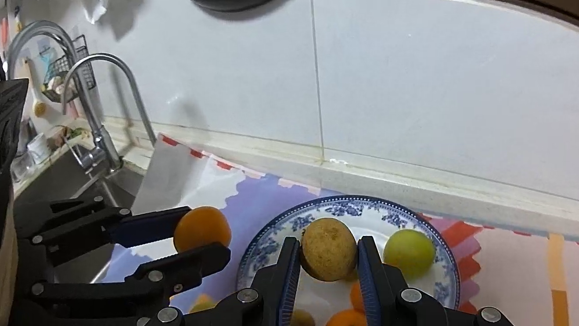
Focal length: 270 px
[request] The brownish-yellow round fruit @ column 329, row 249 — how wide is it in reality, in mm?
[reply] 24 millimeters
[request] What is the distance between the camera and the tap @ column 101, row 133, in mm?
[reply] 422 millimeters
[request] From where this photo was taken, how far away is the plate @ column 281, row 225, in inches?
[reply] 11.8 inches
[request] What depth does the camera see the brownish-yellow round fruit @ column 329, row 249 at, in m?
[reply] 0.107 meters
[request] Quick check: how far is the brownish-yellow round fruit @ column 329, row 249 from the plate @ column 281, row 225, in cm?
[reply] 20.2 centimeters
